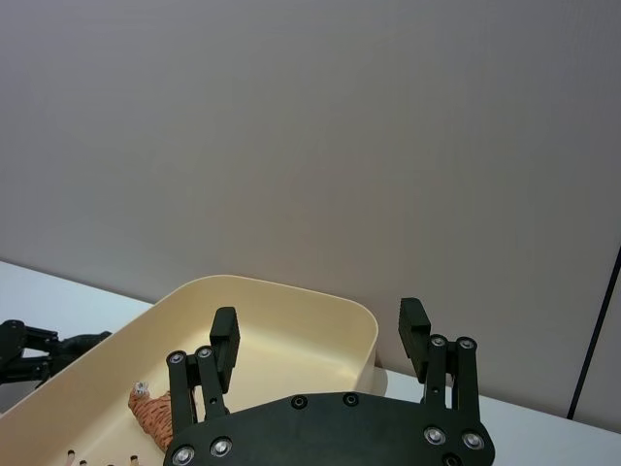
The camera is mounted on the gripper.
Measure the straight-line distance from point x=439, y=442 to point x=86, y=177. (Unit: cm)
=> 54.9 cm.
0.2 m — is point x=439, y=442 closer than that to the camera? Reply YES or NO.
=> YES.
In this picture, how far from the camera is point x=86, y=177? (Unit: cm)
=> 51.5 cm.
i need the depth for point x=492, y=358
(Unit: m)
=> 0.371 m.
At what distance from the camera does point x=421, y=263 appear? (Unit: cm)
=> 35.7 cm.
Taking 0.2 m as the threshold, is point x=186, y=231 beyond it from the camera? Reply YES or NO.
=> YES.
